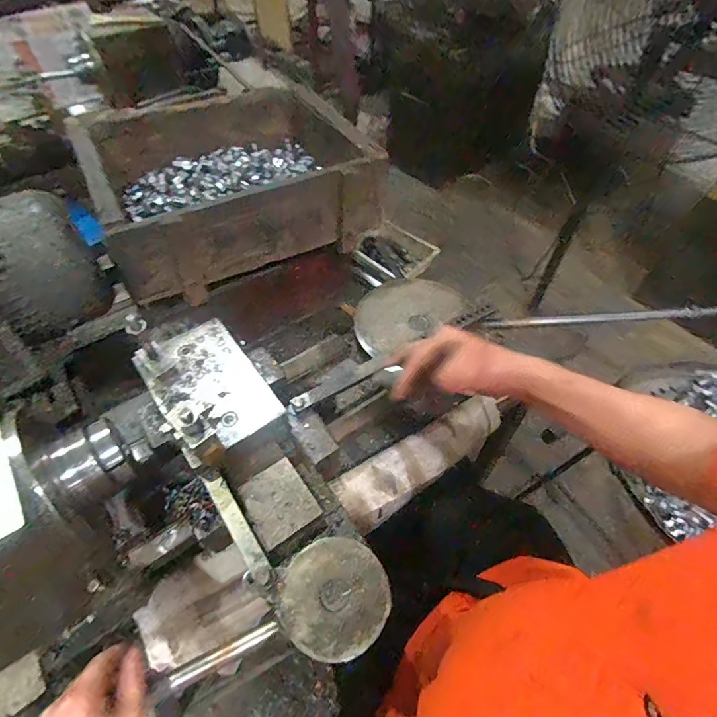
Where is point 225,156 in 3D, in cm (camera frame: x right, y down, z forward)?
(-22.4, -34.1, 72.8)

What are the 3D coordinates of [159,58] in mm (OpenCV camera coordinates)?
(-512, -773, 1111)

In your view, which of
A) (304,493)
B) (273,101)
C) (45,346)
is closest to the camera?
(304,493)

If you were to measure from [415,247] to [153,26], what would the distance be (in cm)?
82.2

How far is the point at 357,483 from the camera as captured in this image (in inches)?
23.99

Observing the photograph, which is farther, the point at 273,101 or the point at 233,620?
the point at 273,101

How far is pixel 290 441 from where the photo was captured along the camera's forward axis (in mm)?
514

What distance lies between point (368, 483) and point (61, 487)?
1.212 ft

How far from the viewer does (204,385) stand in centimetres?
50.4

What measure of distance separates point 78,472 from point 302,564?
0.730 ft

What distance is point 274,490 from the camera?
18.57 inches

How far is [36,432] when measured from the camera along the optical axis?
0.593 metres

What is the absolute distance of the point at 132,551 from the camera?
461 millimetres

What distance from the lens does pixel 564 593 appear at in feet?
1.203

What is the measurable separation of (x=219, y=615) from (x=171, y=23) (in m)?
1.292

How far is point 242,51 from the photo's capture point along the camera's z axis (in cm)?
124.0

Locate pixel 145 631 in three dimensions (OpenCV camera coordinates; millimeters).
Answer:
(-253, 324, 511)

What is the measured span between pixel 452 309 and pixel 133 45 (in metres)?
1.083

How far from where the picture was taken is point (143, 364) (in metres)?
0.515

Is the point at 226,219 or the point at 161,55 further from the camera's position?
the point at 161,55

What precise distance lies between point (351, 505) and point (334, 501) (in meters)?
0.126

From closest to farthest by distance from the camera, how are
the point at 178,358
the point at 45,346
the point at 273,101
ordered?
the point at 178,358, the point at 45,346, the point at 273,101

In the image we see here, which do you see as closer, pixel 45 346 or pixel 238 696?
pixel 45 346
